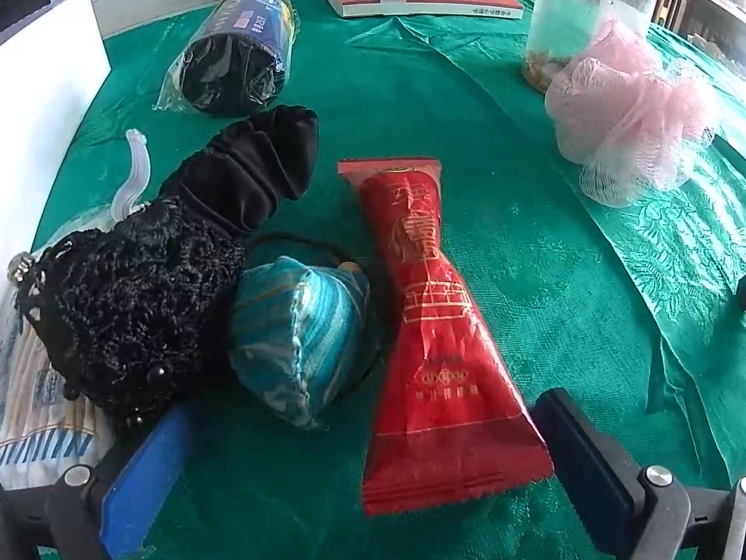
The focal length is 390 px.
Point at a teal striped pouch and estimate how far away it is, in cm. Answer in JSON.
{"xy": [297, 338], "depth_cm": 8.7}
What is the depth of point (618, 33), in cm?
12.9
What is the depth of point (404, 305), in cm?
9.7
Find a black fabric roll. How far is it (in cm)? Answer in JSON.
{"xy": [259, 166], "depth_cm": 11.7}
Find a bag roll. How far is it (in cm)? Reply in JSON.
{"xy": [240, 58], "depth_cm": 17.7}
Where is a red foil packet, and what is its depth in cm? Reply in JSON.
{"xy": [429, 325], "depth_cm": 9.2}
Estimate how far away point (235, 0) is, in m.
0.210
